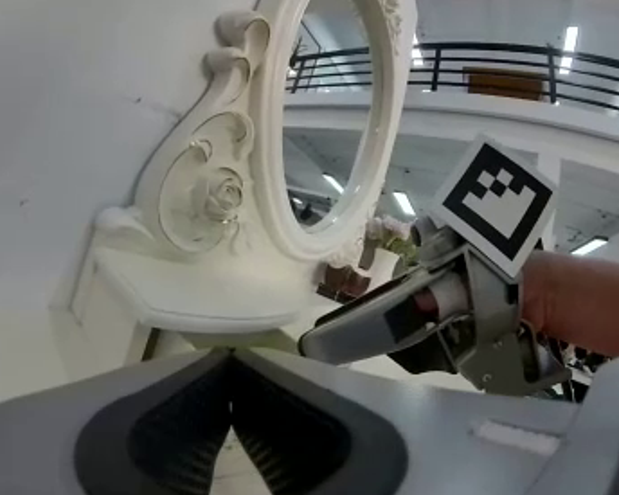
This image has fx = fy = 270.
Give me the depth of point (394, 337). -> ~0.173 m
How far away from the viewer does point (54, 175) sit? -> ~0.173 m
Depth estimate for point (297, 245), please. -> ~0.491 m
How far is point (85, 395) from me, looking through this camera? -> ~0.054 m
How far is point (394, 337) from point (254, 38)? -> ~0.346 m
Tell me the distance from the viewpoint to point (119, 256). -> ~0.215 m
